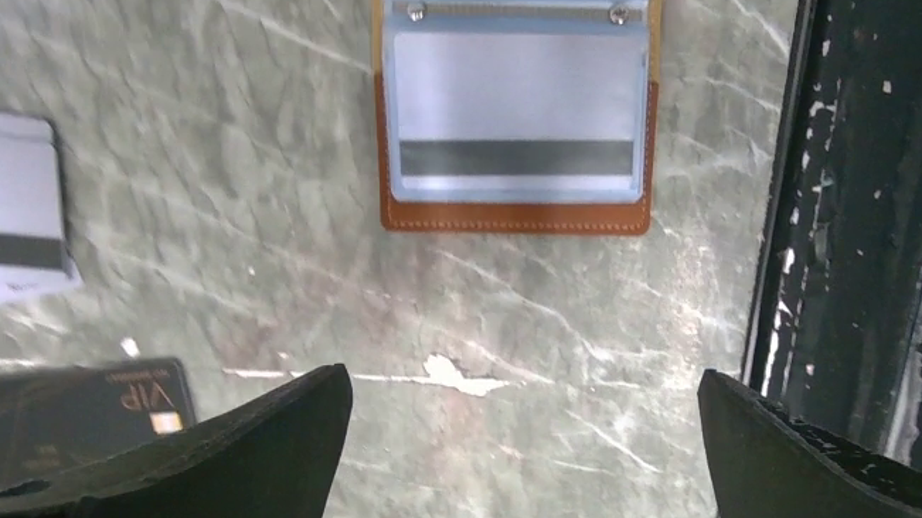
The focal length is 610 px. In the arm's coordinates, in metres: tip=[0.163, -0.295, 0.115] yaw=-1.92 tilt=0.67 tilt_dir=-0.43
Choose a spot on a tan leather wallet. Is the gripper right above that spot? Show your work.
Tan leather wallet: at (506, 215)
Going straight down, the gripper lands at: (518, 298)
Offset right in the image ≈ -0.004 m
Offset up in the image ≈ 0.034 m
Image right, in the arm's axes = (cos(yaw), sin(yaw)) = (cos(-1.92), sin(-1.92)) = (-0.342, -0.940)
Image up, in the arm's axes = (-sin(yaw), cos(yaw)) = (0.940, -0.342)
Move = offset right · image right + offset up · image up = -0.004 · (-0.342, -0.940) + 0.034 · (0.940, -0.342) = (0.033, -0.008) m
Goal = tip + move = (0.163, -0.295) + (0.033, -0.008) = (0.196, -0.303) m
Distance to move = √(0.033² + (-0.008)²) = 0.034 m
Lined up (within 0.02 m)? 0.034 ≥ 0.02, so no
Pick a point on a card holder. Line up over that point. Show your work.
Card holder: at (513, 45)
Going straight down, the gripper lands at: (518, 298)
Offset right in the image ≈ -0.001 m
Offset up in the image ≈ 0.094 m
Image right, in the arm's axes = (cos(yaw), sin(yaw)) = (cos(-1.92), sin(-1.92)) = (-0.342, -0.940)
Image up, in the arm's axes = (-sin(yaw), cos(yaw)) = (0.940, -0.342)
Move = offset right · image right + offset up · image up = -0.001 · (-0.342, -0.940) + 0.094 · (0.940, -0.342) = (0.089, -0.031) m
Goal = tip + move = (0.163, -0.295) + (0.089, -0.031) = (0.252, -0.326) m
Distance to move = √(0.089² + (-0.031)²) = 0.094 m
Already lined up (within 0.02 m)? 0.094 ≥ 0.02, so no
